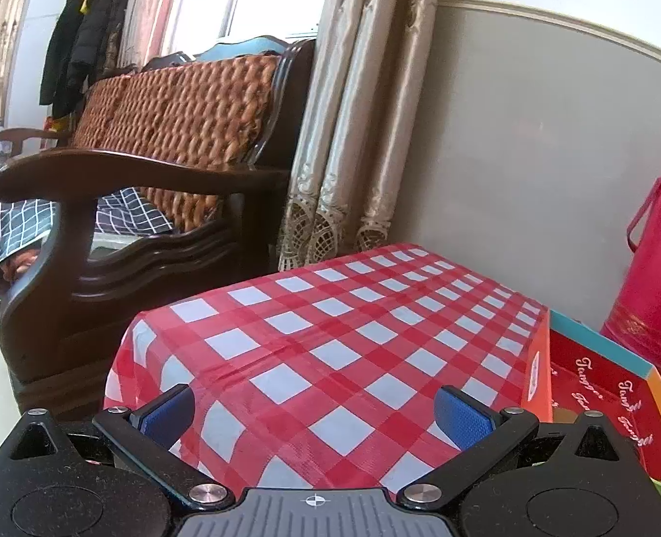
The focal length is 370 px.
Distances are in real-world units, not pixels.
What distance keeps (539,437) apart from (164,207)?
92.6 centimetres

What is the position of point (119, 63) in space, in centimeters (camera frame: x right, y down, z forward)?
(-103.5, -106.3, 140.3)

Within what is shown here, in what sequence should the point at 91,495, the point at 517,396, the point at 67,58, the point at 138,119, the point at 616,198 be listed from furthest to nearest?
the point at 67,58
the point at 138,119
the point at 616,198
the point at 517,396
the point at 91,495

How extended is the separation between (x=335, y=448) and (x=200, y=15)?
5.425 ft

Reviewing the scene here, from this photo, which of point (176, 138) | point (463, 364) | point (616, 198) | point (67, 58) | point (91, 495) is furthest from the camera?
point (67, 58)

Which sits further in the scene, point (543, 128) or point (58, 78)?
point (58, 78)

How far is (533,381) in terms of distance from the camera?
0.827 feet

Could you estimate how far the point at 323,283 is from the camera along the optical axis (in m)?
0.411

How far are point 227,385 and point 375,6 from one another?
2.132 ft

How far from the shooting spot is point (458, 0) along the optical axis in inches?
22.67

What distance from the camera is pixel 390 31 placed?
22.42 inches

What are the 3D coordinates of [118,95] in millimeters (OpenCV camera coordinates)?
(-872, -753, 1227)

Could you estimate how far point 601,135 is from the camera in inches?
18.66

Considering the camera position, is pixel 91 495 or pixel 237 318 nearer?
pixel 91 495

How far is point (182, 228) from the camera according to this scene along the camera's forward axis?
803 mm

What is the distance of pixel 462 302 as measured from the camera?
0.464m

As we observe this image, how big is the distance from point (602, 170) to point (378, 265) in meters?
0.435

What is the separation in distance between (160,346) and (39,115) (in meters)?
2.475

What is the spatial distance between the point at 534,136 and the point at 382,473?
0.611 metres

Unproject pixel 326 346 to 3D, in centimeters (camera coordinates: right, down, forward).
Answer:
(-0.3, 6.4, 29.5)

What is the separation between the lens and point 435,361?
310 mm

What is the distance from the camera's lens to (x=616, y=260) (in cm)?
48.7

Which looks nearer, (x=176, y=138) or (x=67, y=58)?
(x=176, y=138)
